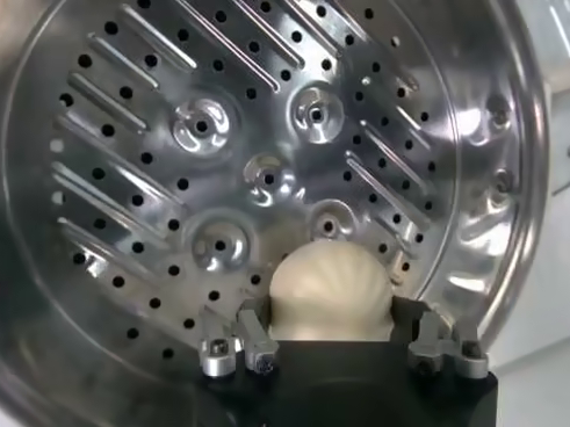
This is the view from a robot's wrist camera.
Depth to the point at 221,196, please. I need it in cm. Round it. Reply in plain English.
The distance from the camera to the point at 221,196 is 24 cm.
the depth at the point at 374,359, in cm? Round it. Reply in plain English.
The camera is separated from the point at 374,359 by 15 cm.
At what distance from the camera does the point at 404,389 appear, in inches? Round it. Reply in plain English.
In camera coordinates, the point at 404,389 has a depth of 5 in.
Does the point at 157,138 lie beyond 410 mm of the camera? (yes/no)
No.
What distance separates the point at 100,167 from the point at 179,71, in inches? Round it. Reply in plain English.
From the point at 100,167 to the point at 179,71 it is 3 in.
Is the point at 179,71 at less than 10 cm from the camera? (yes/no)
No.
